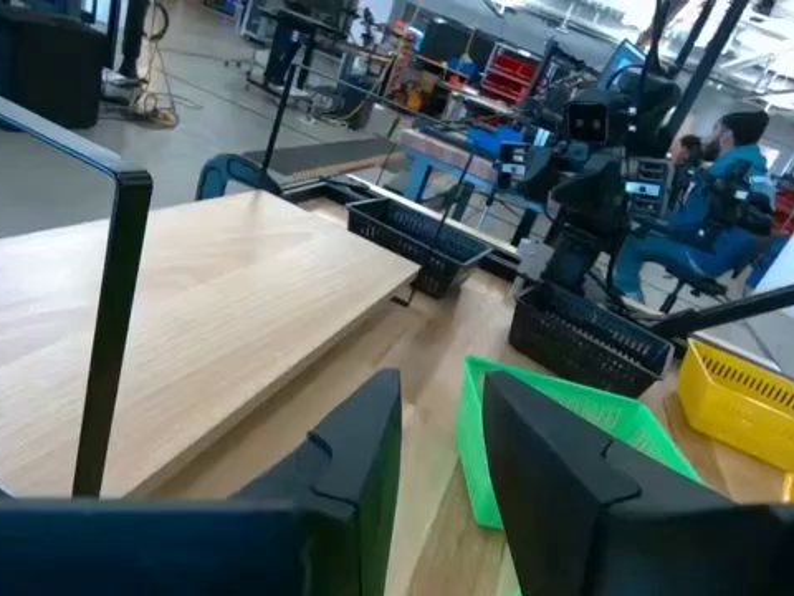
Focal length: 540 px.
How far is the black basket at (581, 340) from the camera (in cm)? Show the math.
True size: about 14.6 cm
Edges: (514, 309), (657, 378)
Apparent size = sqrt((657 - 514)^2 + (378 - 309)^2) = 159 px
Depth = focal length * true size / apparent size = 540 * 14.6 / 159 = 49.6 cm
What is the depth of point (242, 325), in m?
0.334
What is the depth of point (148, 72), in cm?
341.0
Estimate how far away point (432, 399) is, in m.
0.413
